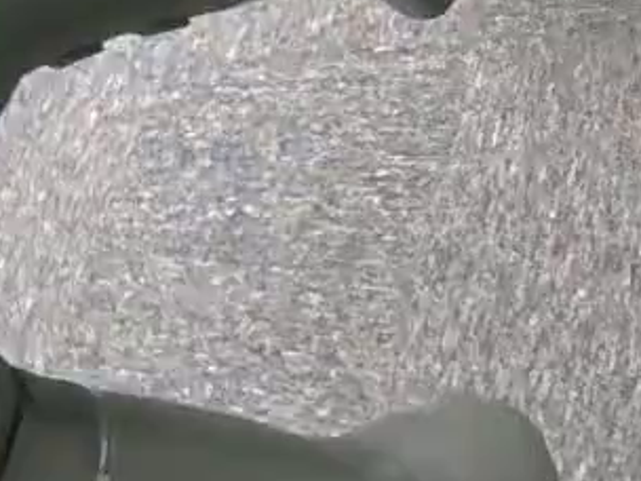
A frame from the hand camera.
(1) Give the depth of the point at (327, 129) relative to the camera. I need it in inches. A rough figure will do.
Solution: The depth is 42 inches.
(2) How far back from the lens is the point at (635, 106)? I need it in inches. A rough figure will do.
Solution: 32 inches from the camera.
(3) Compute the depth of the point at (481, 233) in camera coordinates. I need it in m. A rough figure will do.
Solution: The depth is 0.87 meters.
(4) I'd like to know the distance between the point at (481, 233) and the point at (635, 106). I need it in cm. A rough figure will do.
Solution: Roughly 19 centimeters.
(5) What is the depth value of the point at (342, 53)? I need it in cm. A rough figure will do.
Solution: The camera is 109 centimeters from the point at (342, 53).
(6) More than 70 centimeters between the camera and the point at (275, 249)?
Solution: Yes.
